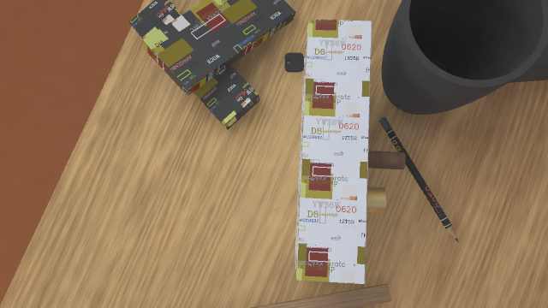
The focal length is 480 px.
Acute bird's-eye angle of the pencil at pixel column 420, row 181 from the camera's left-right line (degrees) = 60
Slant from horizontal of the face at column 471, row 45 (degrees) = 83
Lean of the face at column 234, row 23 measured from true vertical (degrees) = 72
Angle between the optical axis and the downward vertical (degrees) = 8
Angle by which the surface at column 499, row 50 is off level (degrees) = 86
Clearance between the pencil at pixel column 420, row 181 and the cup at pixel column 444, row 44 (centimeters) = 1.5
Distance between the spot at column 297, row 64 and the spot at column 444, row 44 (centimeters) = 14.1
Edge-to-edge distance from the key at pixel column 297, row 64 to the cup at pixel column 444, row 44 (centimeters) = 5.8
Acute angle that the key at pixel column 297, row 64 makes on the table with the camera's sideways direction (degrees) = 0
